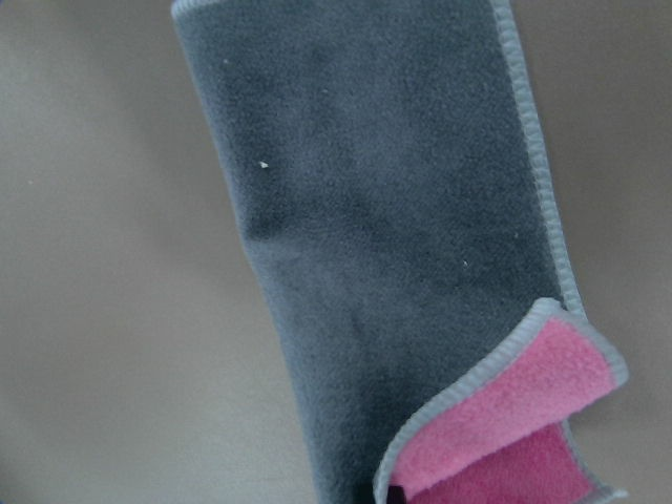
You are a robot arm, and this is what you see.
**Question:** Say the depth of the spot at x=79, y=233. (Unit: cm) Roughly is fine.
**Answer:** 27 centimetres

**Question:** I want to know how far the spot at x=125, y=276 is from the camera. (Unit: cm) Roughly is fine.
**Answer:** 26 centimetres

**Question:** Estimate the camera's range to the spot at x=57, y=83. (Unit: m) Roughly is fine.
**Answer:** 0.23 metres

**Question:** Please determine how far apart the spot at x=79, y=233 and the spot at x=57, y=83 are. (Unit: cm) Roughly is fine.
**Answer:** 8 centimetres

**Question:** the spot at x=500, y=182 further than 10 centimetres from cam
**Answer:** yep

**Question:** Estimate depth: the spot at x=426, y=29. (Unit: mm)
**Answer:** 172 millimetres

